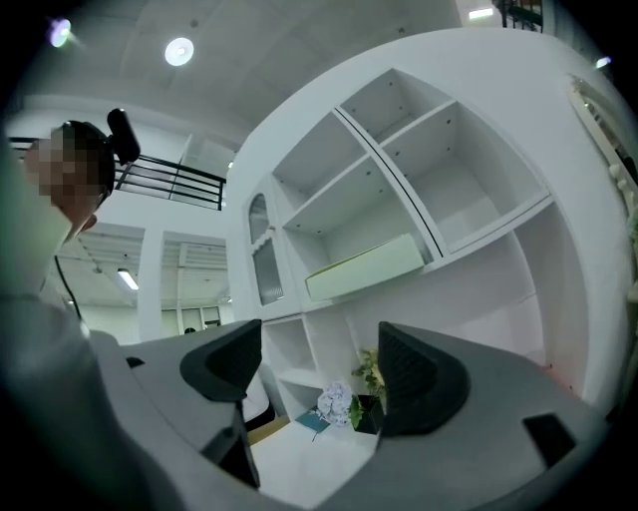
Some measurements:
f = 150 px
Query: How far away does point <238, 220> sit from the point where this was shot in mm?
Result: 1518
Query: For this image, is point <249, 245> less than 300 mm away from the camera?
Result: no
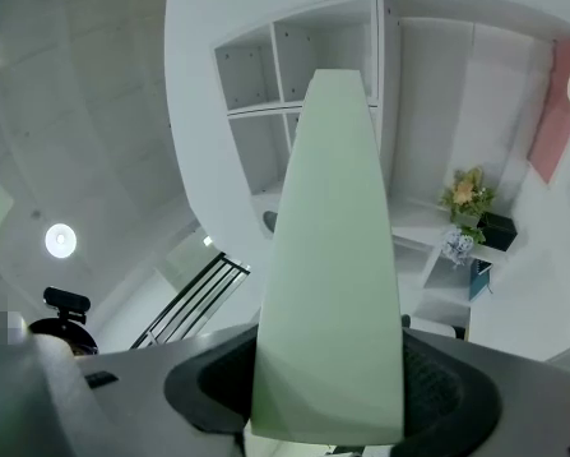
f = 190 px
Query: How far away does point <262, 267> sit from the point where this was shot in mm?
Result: 2337
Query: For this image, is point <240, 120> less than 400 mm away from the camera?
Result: no
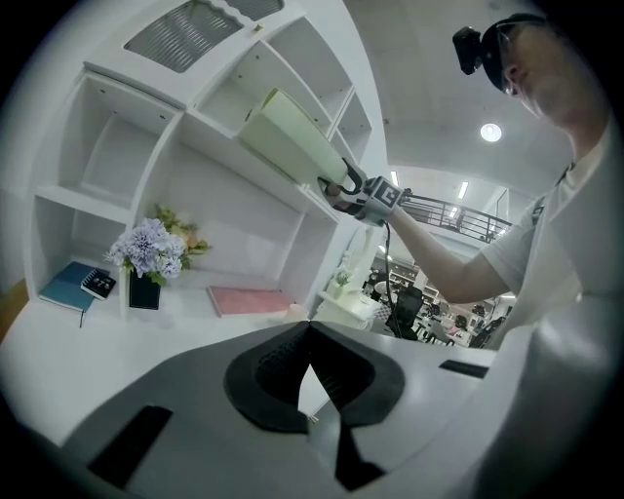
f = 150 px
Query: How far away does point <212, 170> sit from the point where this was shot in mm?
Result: 447
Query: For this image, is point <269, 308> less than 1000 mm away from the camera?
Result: yes
